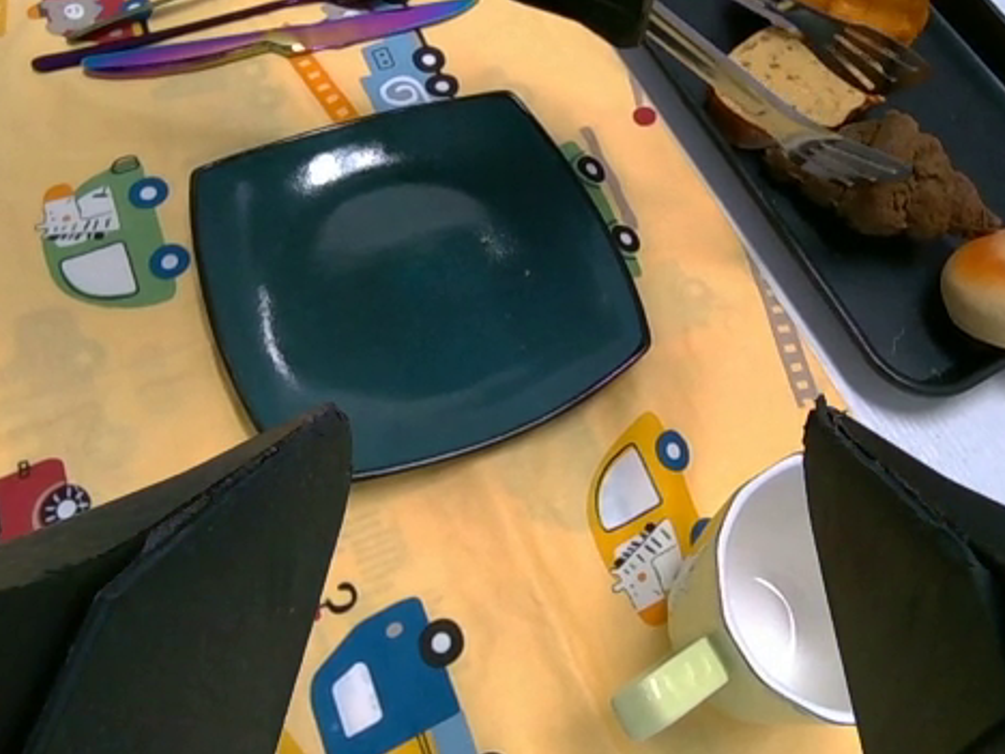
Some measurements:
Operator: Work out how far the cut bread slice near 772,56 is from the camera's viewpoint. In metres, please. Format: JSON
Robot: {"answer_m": 0.490}
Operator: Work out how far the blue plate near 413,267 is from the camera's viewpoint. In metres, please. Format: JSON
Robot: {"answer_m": 0.397}
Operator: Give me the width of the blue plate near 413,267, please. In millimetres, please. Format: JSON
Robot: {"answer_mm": 186}
